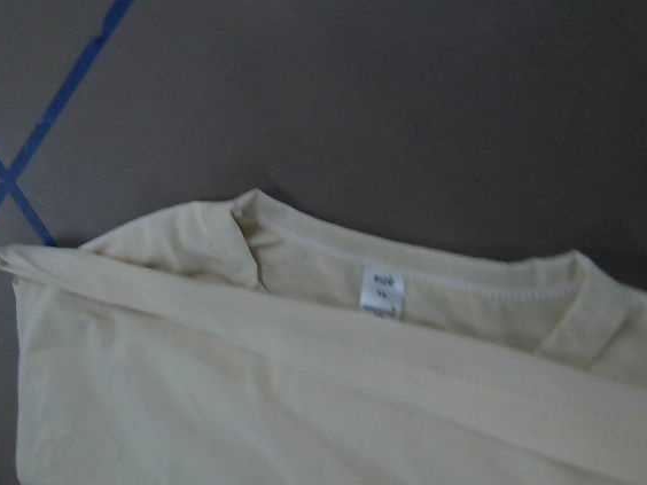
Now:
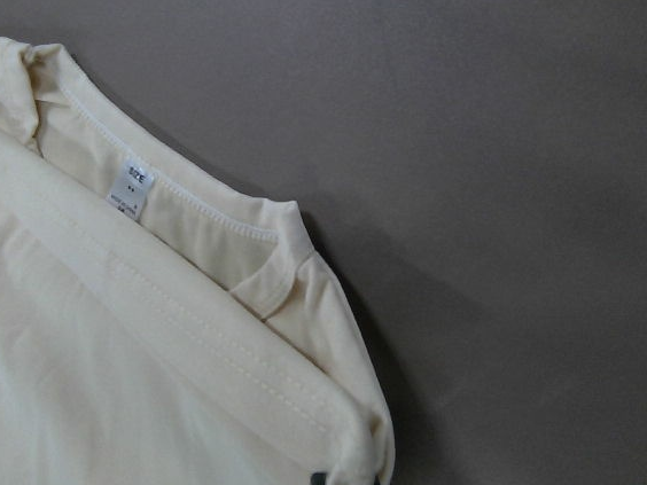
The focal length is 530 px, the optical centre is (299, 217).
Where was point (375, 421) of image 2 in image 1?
out of view
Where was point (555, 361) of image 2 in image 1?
out of view
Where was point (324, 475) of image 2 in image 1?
out of view
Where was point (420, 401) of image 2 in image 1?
out of view
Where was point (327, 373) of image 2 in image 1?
out of view
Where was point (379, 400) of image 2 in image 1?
out of view
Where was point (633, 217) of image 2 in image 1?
out of view
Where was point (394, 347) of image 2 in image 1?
out of view
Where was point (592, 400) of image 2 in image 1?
out of view
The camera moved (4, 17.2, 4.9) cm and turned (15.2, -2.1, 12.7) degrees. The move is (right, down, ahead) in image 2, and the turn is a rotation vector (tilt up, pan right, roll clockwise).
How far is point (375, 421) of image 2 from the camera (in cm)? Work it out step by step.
Match in image 1: out of view, so can't triangulate
Depth ≈ 17.2 cm
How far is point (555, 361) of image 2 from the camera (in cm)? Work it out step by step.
Match in image 1: out of view, so can't triangulate
Depth ≈ 16.5 cm
